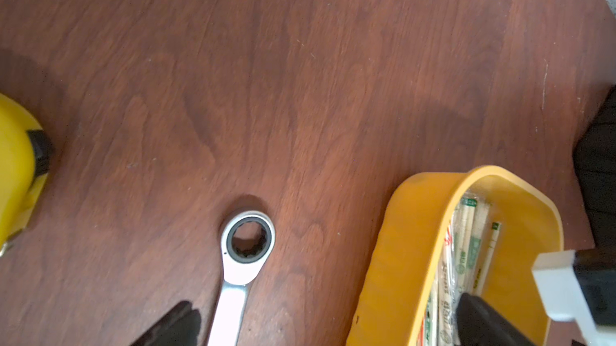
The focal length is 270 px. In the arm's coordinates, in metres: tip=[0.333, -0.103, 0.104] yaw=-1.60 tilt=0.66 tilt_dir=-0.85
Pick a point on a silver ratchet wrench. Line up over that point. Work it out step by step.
Silver ratchet wrench: at (243, 263)
Going straight down, the gripper lands at: (267, 233)
Error right in the image ≈ -0.015 m
Error up in the image ≈ -0.013 m
Image right, in the arm's axes = (cos(yaw), sin(yaw)) = (cos(-1.60), sin(-1.60)) = (-0.029, -1.000)
Image up, in the arm's axes = (-sin(yaw), cos(yaw)) = (1.000, -0.029)
Move = error right * image right + error up * image up = -0.015 * (-0.029, -1.000) + (-0.013) * (1.000, -0.029) = (-0.013, 0.015) m
New position = tip + move = (0.333, -0.103) + (-0.013, 0.015) = (0.320, -0.088) m
Length of the move = sqrt((-0.013)^2 + 0.015^2) = 0.01985 m
Lined up before the move (within 0.02 m)? 0.01985 < 0.02, so yes
